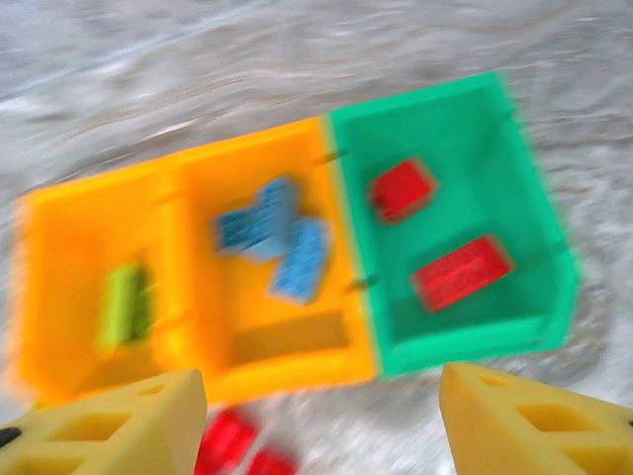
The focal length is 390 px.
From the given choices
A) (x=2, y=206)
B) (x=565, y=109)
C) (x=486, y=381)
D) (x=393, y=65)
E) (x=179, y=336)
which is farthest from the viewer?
(x=2, y=206)

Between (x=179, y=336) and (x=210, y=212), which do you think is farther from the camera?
(x=210, y=212)

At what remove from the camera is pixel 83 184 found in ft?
0.961

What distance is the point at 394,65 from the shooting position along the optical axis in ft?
1.185

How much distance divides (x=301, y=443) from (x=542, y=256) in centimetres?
21.3

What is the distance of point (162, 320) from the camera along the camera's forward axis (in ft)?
0.816

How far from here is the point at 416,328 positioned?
290 mm

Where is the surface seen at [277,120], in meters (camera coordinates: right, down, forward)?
(-0.039, -0.112, 0.368)

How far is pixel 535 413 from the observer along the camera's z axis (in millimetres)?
71

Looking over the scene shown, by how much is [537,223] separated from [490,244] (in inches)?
2.14

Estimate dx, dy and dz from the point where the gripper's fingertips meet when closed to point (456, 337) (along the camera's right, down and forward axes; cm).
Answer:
(8.7, 2.8, 15.1)

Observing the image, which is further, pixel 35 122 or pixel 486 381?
pixel 35 122

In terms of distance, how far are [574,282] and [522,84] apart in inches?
7.84

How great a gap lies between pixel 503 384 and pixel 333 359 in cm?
18.7

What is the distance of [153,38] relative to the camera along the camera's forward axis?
0.432 metres

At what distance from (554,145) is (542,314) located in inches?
5.98

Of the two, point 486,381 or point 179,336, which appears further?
point 179,336

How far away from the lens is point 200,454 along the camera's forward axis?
0.276m

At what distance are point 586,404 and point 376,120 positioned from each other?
230 mm

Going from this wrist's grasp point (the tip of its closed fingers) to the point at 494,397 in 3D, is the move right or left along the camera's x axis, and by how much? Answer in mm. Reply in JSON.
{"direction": "right", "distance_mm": 32}

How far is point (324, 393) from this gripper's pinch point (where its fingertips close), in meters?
0.217

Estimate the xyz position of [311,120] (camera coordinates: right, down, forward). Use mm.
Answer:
(-5, -83, 271)

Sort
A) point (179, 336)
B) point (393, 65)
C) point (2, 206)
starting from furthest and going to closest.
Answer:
point (2, 206) → point (393, 65) → point (179, 336)

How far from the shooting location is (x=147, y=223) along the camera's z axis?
35.1 centimetres

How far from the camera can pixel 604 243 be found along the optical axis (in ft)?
0.937

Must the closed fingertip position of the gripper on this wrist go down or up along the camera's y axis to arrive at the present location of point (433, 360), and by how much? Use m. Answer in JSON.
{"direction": "down", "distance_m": 0.045}

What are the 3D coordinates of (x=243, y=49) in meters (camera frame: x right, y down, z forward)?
(-0.077, -0.196, 0.400)
